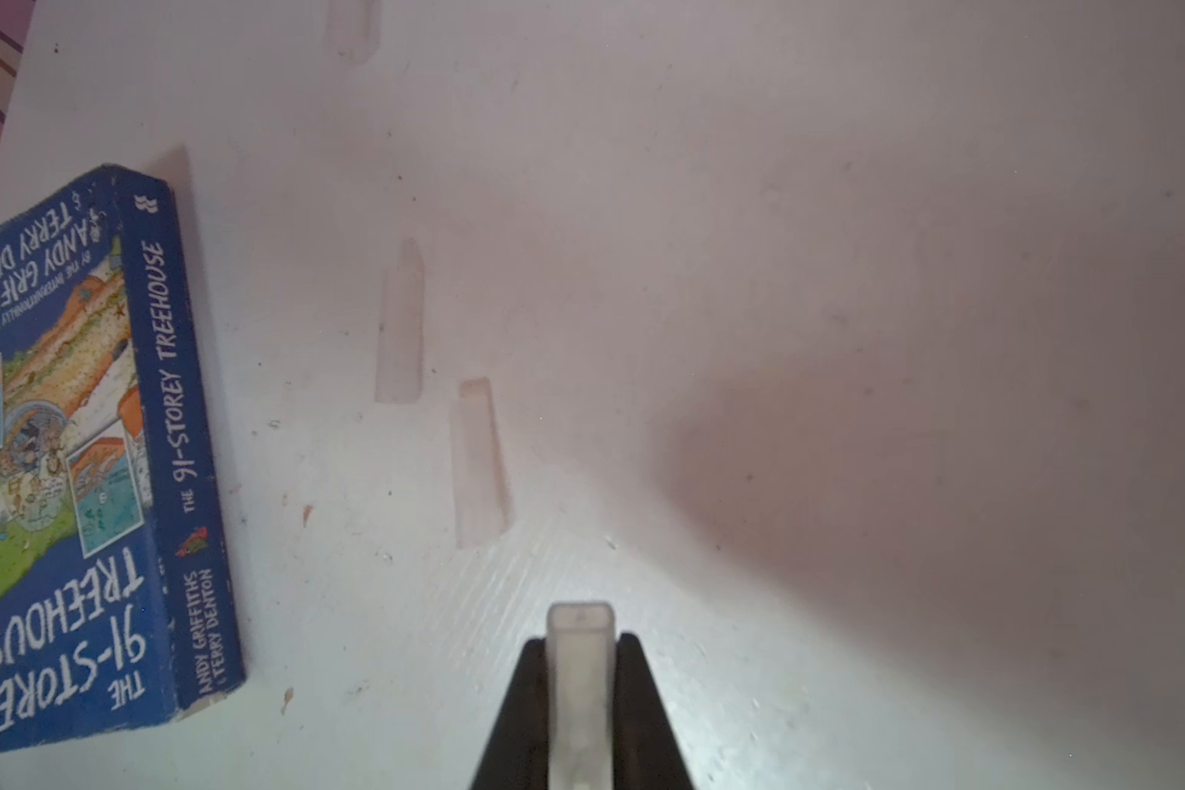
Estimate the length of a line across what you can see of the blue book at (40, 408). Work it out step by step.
True span: about 19.7 cm
Edge pixels: (13, 218), (87, 735)
Span in the image = sqrt((87 - 13)^2 + (735 - 218)^2) = 522 px
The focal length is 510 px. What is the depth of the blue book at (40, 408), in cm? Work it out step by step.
Depth = focal length * true span / span in the image = 510 * 19.7 / 522 = 19.2 cm
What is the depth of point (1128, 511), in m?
0.100
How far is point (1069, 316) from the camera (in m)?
0.105
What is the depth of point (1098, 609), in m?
0.101
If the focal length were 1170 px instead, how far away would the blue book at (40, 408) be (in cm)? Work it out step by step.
Depth = focal length * true span / span in the image = 1170 * 19.7 / 522 = 44.2 cm
